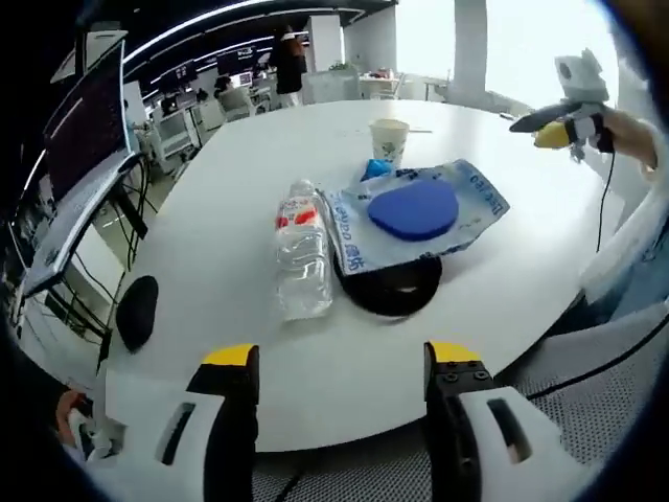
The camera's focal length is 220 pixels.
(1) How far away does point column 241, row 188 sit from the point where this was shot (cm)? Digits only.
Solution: 36.4
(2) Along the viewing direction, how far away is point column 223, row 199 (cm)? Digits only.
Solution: 34.8
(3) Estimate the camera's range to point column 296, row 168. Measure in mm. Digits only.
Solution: 400
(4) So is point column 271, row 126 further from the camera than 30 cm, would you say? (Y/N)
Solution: Y
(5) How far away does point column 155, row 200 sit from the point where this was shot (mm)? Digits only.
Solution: 1960
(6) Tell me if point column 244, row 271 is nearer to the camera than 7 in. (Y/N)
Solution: N
